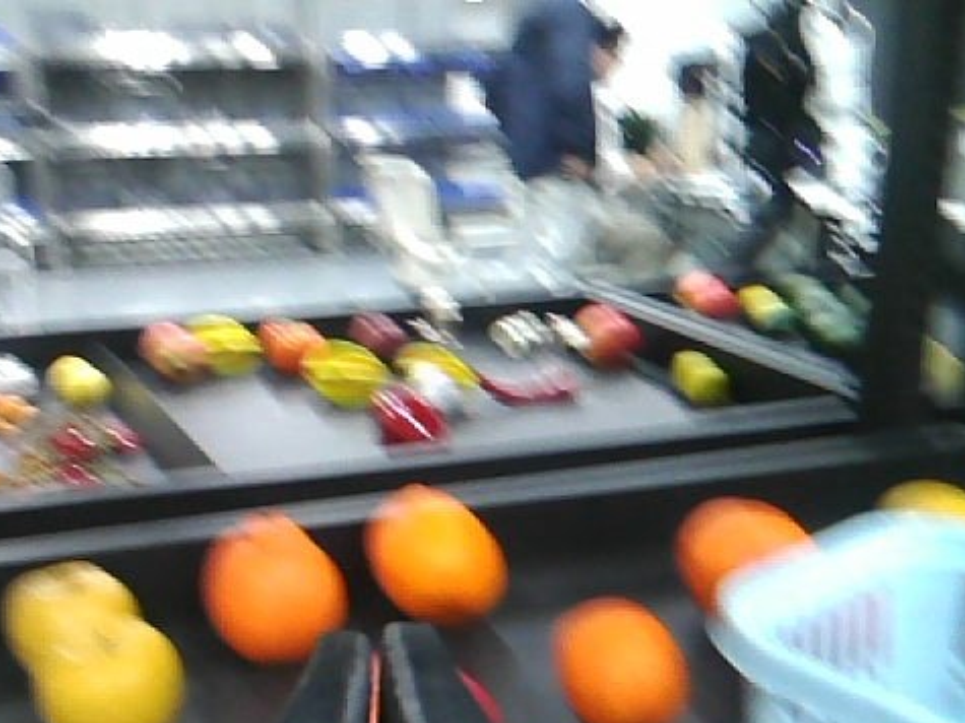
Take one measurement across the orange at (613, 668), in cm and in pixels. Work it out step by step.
Actual size ≈ 7.3 cm
Opposite edges: (562, 686), (677, 647)
Size in pixels = √((677 − 562)² + (686 − 647)²) = 121 px
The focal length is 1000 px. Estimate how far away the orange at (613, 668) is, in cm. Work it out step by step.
Depth = focal length × actual size / size in pixels = 1000 × 7.3 / 121 = 60.3 cm
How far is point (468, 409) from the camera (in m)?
1.282
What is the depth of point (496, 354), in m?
1.541
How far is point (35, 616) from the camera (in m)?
0.657
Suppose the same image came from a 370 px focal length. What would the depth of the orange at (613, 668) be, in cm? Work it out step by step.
Depth = focal length × actual size / size in pixels = 370 × 7.3 / 121 = 22.3 cm
